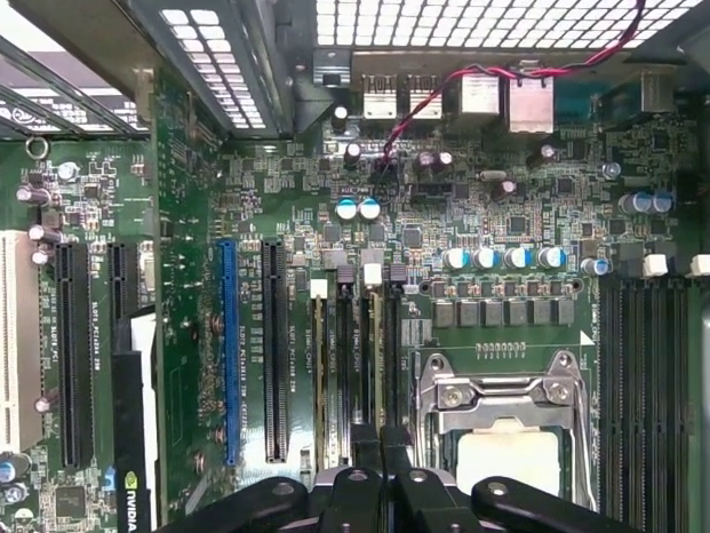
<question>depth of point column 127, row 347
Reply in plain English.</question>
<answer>I'd say 12.5 cm.</answer>
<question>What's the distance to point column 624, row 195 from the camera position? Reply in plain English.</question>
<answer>I'd estimate 19.8 cm.</answer>
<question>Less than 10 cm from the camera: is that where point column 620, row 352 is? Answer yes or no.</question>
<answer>no</answer>
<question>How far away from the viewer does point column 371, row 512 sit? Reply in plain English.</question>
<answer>Maybe 9.6 cm.</answer>
